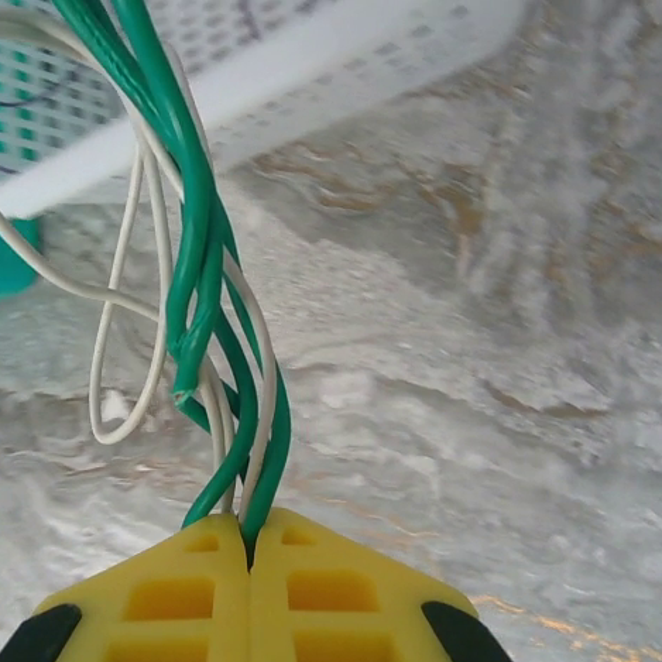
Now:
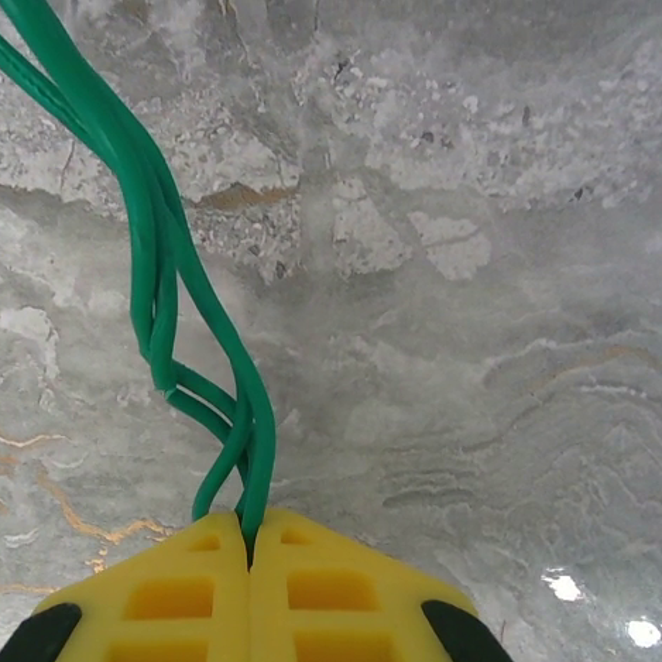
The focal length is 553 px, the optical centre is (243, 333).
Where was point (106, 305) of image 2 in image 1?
[474, 462]
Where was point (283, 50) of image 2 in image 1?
[603, 326]
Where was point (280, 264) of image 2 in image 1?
[594, 456]
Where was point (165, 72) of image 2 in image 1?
[522, 332]
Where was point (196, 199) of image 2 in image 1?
[538, 409]
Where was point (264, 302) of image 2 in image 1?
[582, 477]
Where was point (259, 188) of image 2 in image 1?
[582, 407]
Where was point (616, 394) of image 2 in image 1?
out of view
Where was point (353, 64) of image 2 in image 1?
[654, 339]
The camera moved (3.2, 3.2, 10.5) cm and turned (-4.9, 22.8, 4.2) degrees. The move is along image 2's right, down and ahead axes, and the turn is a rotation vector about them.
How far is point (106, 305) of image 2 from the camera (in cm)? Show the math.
Same point in image 1: (474, 462)
Lens distortion: small
Corrected for the turn = (474, 462) rotated by (4.9, -22.8, -4.2) degrees = (246, 396)
Shift in x = 246 - 106 = 140 px
Pixels from centre = 246 - 243 = 3 px
Depth = (focal length * move right - pixels from centre * move ahead) / shift = (553 * 3.2 - 3 * 10.5) / 140 = (1769.6 - 31.5) / 140 = 1738.1 / 140 = 12.4 cm
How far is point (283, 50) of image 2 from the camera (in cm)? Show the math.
Same point in image 1: (603, 326)
Lens distortion: small
Corrected for the turn = (603, 326) rotated by (4.9, -22.8, -4.2) degrees = (342, 267)
Shift in y = 267 - 50 = 217 px
Pixels from centre = 267 - 333 = -66 px
Depth = (focal length * move down - pixels from centre * move ahead) / shift = (553 * 3.2 - (-66) * 10.5) / 217 = (1769.6 - (-693)) / 217 = 2462.6 / 217 = 11.3 cm
